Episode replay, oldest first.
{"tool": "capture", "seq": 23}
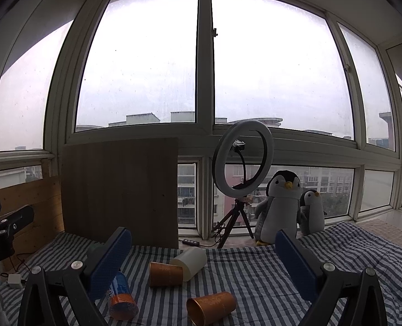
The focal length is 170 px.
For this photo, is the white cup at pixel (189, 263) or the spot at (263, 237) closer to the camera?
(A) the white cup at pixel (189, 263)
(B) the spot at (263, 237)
A
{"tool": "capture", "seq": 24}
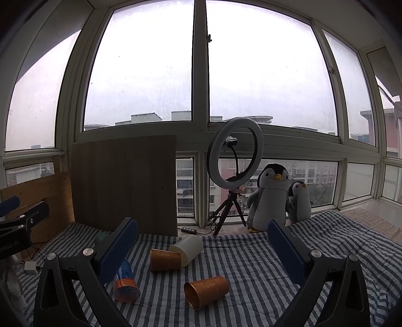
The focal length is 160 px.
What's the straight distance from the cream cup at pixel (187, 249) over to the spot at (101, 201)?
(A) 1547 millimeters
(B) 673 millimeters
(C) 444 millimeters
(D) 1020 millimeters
C
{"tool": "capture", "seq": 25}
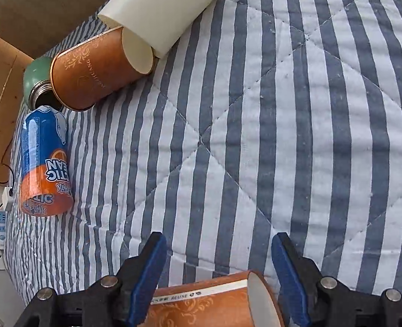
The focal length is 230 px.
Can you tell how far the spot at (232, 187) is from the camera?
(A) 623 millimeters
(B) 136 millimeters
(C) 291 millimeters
B
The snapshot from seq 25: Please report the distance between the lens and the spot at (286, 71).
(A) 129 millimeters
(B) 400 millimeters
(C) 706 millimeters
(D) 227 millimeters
A
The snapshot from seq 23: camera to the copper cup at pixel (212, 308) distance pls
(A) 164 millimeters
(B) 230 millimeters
B
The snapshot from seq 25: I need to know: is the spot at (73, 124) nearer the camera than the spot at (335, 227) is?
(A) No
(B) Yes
A
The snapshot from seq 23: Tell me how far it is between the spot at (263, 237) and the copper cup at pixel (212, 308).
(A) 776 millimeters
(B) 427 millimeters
B
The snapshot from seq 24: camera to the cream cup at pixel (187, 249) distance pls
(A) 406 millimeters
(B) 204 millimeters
A
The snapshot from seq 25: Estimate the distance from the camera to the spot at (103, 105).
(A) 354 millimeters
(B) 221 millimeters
B
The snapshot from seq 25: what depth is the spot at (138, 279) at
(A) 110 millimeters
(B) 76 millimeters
B
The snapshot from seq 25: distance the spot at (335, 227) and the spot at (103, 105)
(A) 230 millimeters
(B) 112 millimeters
A
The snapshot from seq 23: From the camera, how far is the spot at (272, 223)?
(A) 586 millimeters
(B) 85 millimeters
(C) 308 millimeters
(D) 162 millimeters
A
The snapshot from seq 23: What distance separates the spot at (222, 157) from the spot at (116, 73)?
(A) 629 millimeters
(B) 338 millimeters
A
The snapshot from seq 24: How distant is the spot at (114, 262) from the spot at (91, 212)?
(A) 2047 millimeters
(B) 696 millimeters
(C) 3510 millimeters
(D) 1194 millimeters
B
